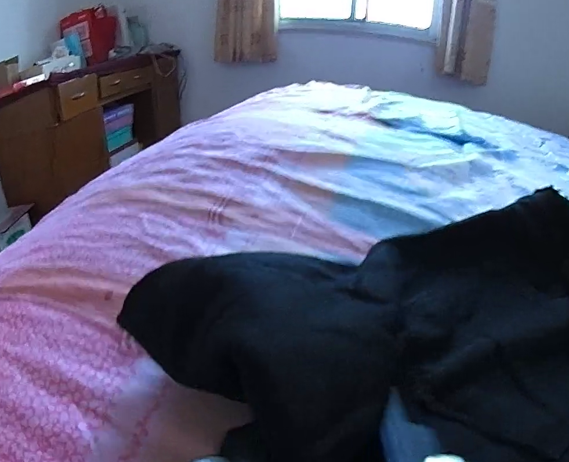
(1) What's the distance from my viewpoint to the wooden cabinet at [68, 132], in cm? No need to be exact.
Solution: I'd estimate 130cm.
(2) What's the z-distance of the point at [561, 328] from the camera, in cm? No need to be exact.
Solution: Depth: 13cm.
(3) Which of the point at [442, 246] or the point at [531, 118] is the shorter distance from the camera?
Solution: Should be the point at [442, 246].
